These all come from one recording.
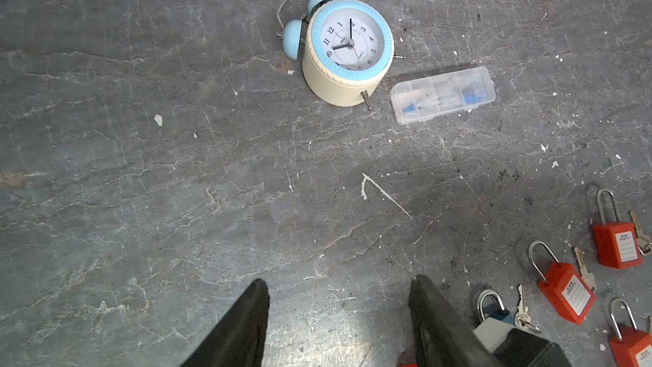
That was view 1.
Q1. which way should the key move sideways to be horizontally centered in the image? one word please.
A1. left

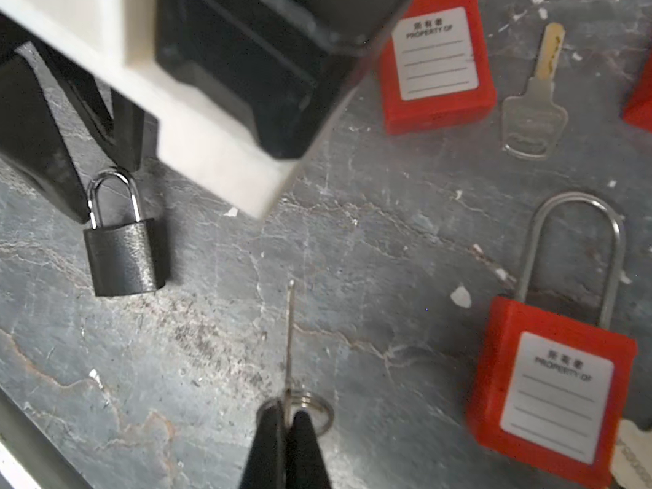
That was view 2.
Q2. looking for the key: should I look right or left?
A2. right

